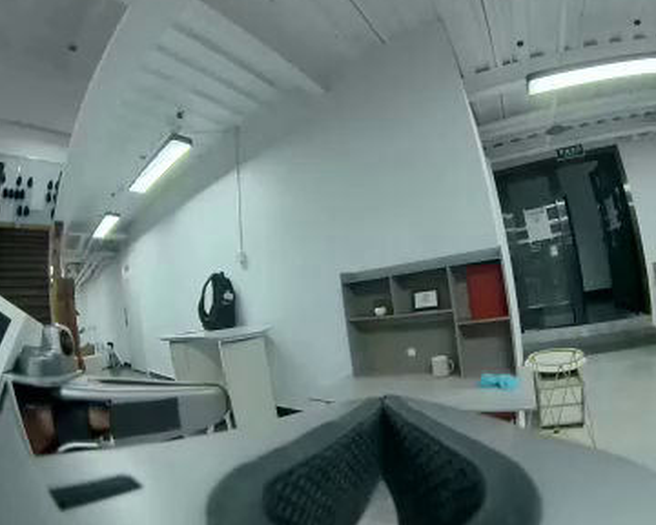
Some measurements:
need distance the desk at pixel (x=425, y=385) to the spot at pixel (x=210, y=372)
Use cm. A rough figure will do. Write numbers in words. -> one hundred forty-nine centimetres
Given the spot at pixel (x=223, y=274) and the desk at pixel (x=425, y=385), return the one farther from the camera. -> the spot at pixel (x=223, y=274)
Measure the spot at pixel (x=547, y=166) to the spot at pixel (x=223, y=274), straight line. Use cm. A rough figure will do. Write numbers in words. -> four hundred forty-one centimetres
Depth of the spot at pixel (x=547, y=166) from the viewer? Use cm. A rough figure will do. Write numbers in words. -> three hundred nine centimetres
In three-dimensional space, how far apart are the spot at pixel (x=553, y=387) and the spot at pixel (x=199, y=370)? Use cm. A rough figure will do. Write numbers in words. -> two hundred sixty-three centimetres
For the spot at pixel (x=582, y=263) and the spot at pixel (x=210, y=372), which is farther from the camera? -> the spot at pixel (x=582, y=263)
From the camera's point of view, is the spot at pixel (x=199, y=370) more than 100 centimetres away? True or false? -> true
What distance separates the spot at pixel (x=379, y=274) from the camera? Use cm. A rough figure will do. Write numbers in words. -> one hundred fifty centimetres
